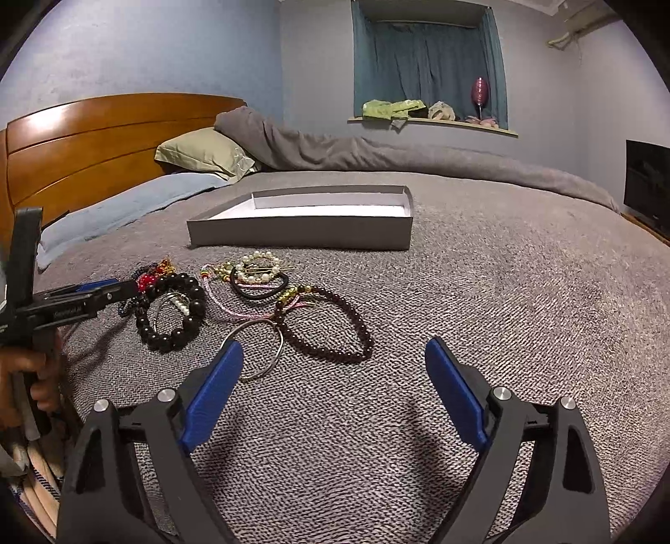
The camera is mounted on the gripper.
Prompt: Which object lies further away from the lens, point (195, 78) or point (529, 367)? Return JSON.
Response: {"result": "point (195, 78)"}

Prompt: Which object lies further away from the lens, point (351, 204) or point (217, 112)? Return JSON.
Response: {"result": "point (217, 112)"}

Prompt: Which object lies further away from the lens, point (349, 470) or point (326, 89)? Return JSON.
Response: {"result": "point (326, 89)"}

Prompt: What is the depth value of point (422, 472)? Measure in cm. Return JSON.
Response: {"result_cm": 8.8}

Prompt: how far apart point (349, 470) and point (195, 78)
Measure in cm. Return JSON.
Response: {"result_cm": 187.3}

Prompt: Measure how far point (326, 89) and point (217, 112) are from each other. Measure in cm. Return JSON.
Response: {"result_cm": 122.3}

